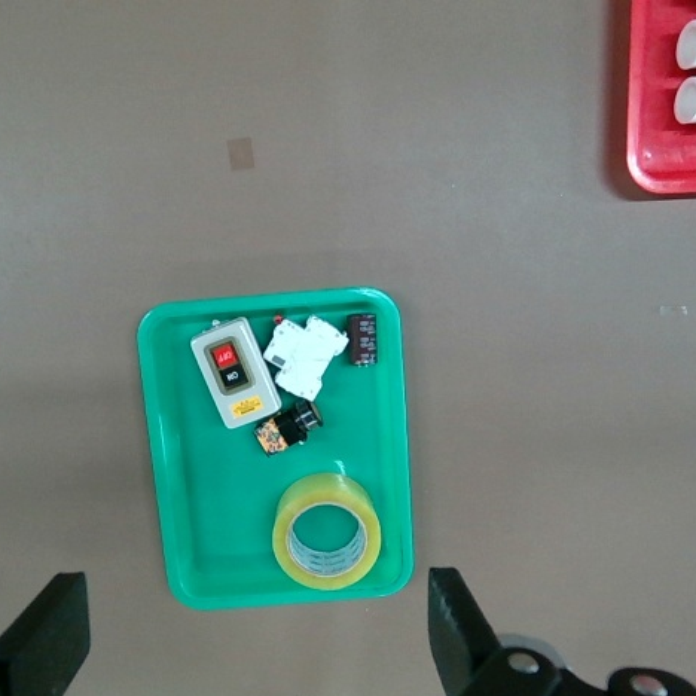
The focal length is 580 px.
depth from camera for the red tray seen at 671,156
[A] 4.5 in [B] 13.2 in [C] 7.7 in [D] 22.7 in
D
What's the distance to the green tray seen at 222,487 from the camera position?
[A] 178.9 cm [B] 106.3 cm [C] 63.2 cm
C
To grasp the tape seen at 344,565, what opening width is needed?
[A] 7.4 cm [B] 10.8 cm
B
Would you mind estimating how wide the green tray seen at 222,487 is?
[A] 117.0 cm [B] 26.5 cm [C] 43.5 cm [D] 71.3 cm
B
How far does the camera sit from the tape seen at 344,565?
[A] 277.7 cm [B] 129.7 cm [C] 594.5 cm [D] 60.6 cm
D
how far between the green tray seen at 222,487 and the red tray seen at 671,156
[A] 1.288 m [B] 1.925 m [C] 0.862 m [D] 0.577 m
D
